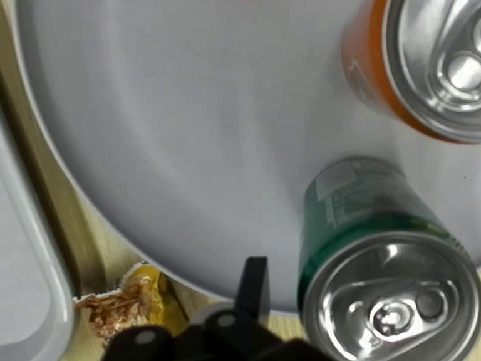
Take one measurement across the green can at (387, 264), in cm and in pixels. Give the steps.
Physical size ≈ 5.0 cm
Endpoints: (300, 270), (469, 259)
Size in the image = √((469 − 300)² + (270 − 259)²) = 169 px
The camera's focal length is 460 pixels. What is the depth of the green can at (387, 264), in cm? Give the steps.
Distance from the camera = focal length × physical size / size in the image = 460 × 5.0 / 169 = 13.6 cm
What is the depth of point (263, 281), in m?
0.137
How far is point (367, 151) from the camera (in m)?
0.224
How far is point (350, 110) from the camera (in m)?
0.218
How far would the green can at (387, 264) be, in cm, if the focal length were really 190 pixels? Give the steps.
Distance from the camera = focal length × physical size / size in the image = 190 × 5.0 / 169 = 5.6 cm
